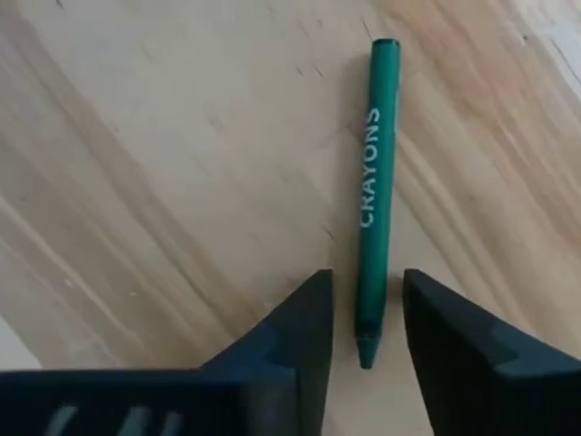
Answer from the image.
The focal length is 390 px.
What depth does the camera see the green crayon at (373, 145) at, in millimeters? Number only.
98

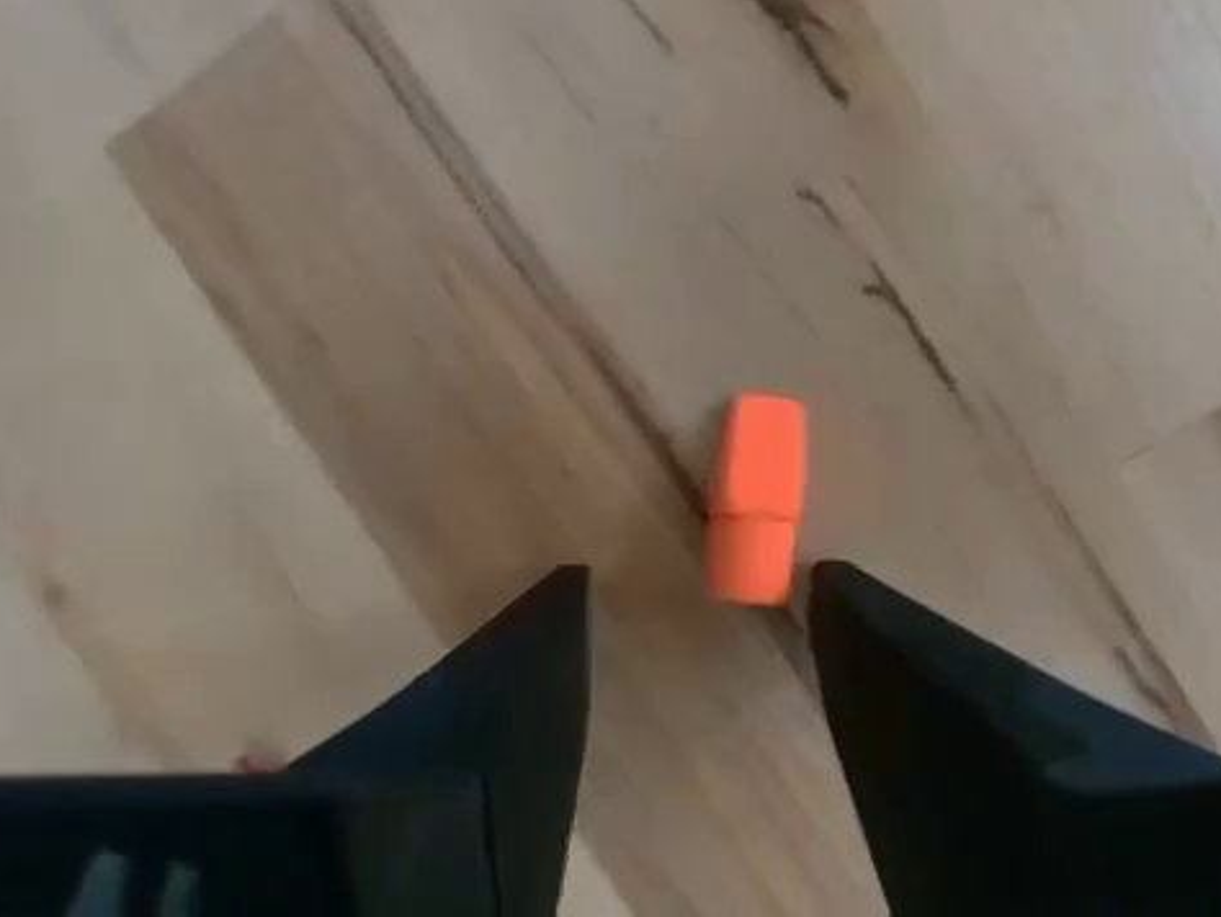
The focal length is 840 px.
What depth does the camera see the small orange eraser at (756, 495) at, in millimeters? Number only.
102

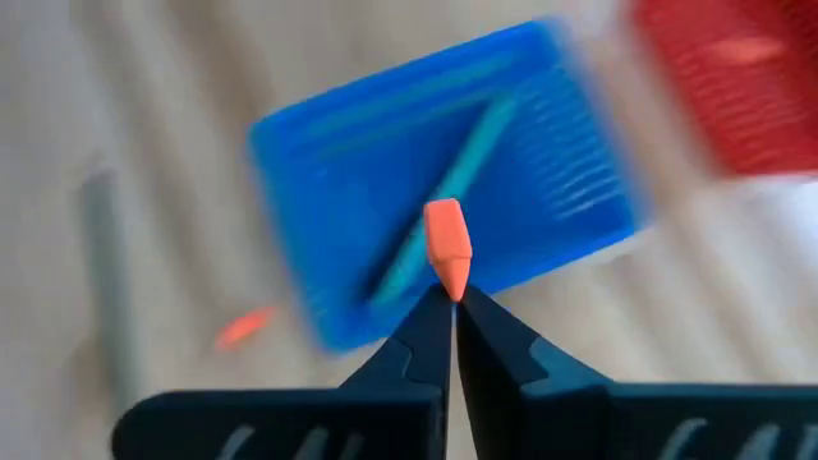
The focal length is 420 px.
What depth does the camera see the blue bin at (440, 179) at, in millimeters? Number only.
238

